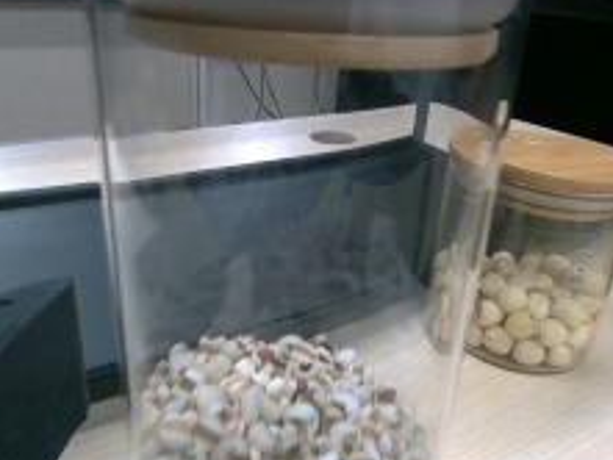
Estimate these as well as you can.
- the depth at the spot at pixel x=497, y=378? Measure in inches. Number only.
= 10.6
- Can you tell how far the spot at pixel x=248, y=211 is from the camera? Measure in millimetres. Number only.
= 93
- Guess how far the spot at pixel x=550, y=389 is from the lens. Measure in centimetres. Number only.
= 26.5
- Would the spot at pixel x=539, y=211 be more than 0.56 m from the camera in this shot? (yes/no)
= No
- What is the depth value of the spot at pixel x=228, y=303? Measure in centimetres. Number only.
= 9.8
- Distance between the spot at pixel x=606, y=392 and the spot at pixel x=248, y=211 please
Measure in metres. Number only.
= 0.238
